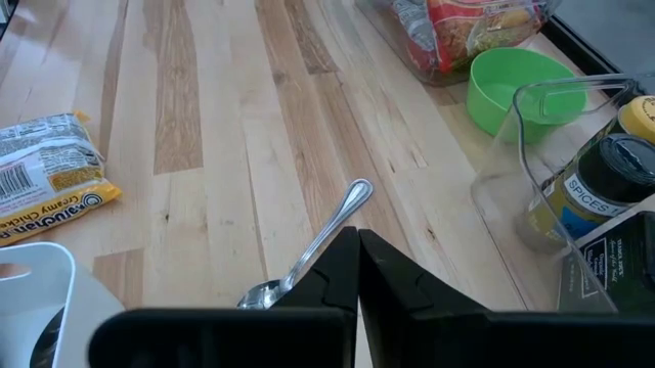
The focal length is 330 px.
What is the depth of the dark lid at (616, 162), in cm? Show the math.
Physical size ≈ 4.4 cm
Endpoints: (616, 134), (616, 200)
Size in pixels = 200 - 134 = 66 px
Depth = focal length * physical size / size in pixels = 330 * 4.4 / 66 = 22.0 cm
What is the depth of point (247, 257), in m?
0.274
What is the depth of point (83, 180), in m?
0.274
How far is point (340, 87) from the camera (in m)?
0.399
